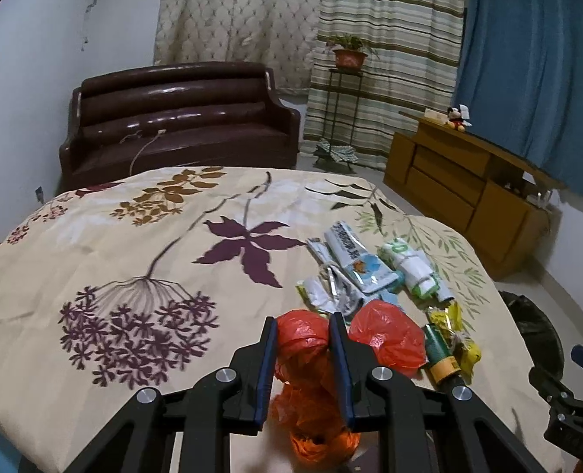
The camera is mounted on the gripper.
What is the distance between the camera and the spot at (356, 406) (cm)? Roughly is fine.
About 6cm.
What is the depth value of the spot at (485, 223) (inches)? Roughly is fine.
About 50in.
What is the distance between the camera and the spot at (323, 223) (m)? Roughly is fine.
About 0.36m.
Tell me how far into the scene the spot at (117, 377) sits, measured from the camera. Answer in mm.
About 149mm.
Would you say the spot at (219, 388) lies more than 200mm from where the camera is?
No.
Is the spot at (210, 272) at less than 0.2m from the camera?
No.
